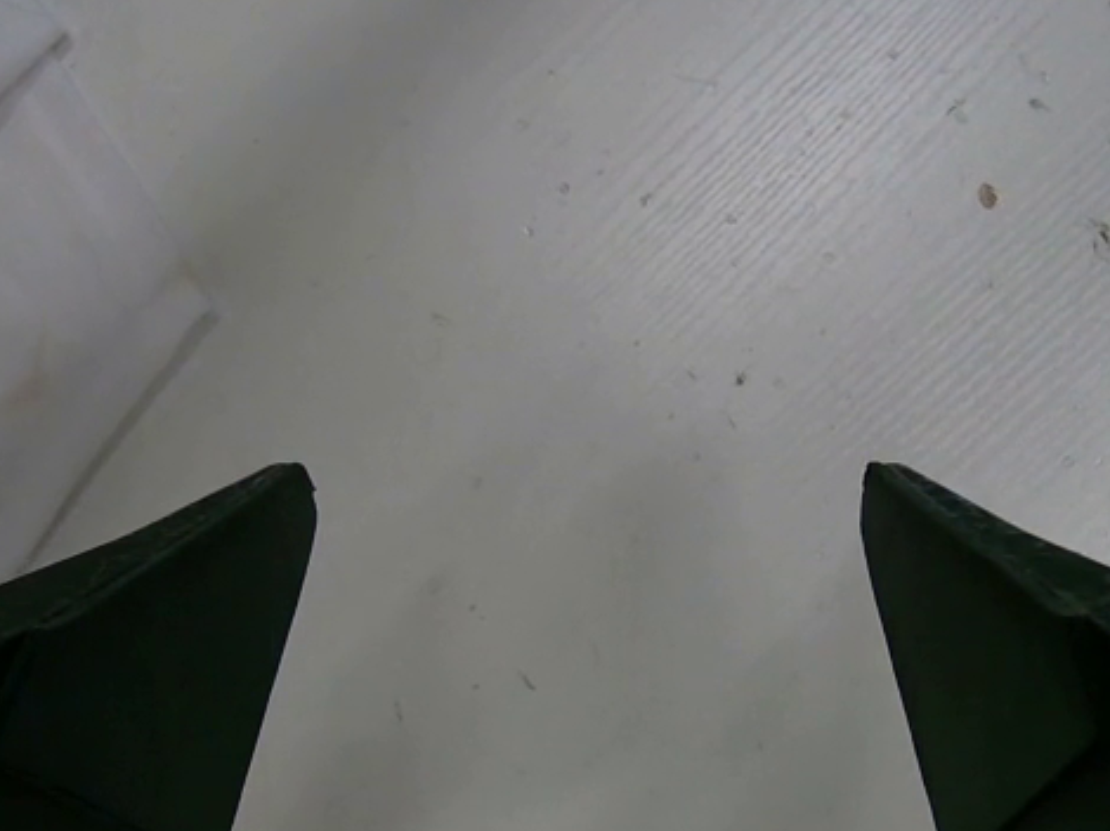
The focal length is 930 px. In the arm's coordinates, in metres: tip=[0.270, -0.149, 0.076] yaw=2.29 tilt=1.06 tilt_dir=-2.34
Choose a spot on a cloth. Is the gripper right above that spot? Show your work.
Cloth: pixel (24, 289)
Where the gripper would land: (629, 498)
Offset right in the picture ≈ -0.154 m
Offset up in the picture ≈ 0.054 m
Picture right, in the arm's axes = (cos(yaw), sin(yaw)) = (cos(2.29), sin(2.29)) = (-0.659, 0.752)
Picture up, in the arm's axes = (-sin(yaw), cos(yaw)) = (-0.752, -0.659)
Move = offset right × picture right + offset up × picture up = -0.154 × (-0.659, 0.752) + 0.054 × (-0.752, -0.659) = (0.061, -0.151) m
New position = tip + move = (0.270, -0.149) + (0.061, -0.151) = (0.331, -0.300) m
Length of the move = √(0.061² + (-0.151)²) = 0.163 m
Lined up (within 0.02 m)? 0.163 ≥ 0.02, so no
